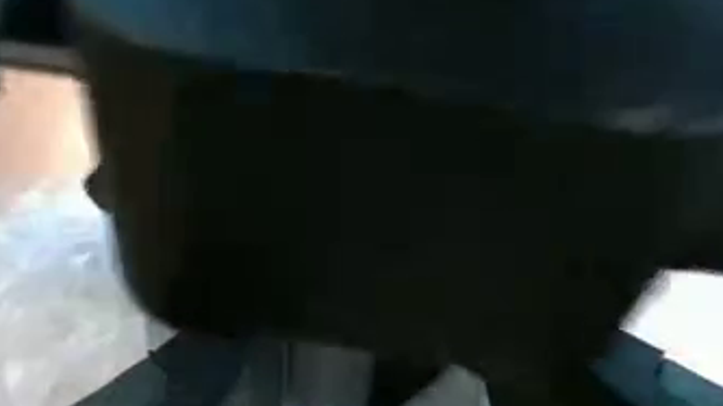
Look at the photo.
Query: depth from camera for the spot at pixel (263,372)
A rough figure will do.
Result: about 77 millimetres
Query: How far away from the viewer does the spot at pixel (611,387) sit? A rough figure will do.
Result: about 69 millimetres
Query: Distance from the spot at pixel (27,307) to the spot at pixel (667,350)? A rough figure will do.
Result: about 230 millimetres
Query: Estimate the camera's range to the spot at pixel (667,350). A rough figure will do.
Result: about 261 millimetres
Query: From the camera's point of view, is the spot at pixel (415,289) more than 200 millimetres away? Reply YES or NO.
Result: NO
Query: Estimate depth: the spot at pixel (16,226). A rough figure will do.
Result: about 260 millimetres
